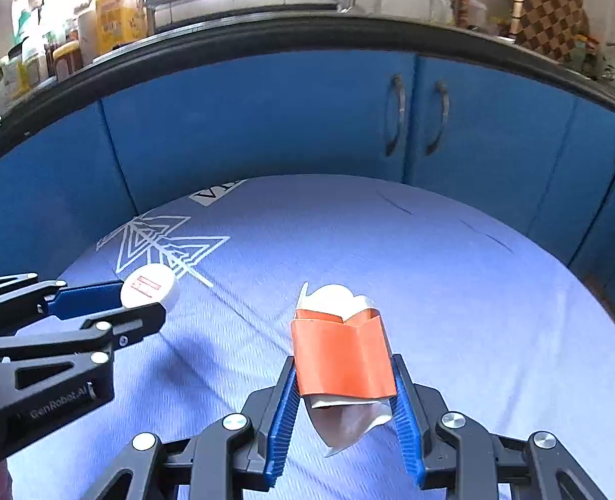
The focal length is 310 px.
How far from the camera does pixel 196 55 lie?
0.867 feet

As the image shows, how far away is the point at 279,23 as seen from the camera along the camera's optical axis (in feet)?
0.88

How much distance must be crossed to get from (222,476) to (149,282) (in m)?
0.15

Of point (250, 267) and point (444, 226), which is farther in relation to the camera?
point (444, 226)

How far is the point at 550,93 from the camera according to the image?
35.7 cm

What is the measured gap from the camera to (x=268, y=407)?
8.2cm

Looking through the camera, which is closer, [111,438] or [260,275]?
[111,438]

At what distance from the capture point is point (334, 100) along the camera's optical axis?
0.34 meters

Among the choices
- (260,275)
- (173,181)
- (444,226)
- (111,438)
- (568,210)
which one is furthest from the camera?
(568,210)

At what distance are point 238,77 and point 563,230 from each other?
0.84m

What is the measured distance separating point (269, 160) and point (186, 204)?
0.11 meters

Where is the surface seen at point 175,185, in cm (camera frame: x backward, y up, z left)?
(-35.6, 8.2, 16.5)

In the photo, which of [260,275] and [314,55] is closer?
[260,275]

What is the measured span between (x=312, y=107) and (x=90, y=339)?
0.32 metres

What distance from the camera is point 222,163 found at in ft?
1.16

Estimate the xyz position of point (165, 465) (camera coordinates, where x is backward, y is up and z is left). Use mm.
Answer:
(-60, -53, 39)

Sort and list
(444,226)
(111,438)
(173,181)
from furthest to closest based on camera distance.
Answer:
(173,181), (444,226), (111,438)

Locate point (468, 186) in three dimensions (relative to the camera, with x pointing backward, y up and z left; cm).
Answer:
(-46.2, 11.3, -26.6)

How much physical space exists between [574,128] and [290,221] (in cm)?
59.5

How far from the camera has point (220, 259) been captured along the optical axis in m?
0.25

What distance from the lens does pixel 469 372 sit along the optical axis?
0.16 metres

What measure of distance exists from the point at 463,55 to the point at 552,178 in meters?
0.37

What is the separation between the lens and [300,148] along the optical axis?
367mm
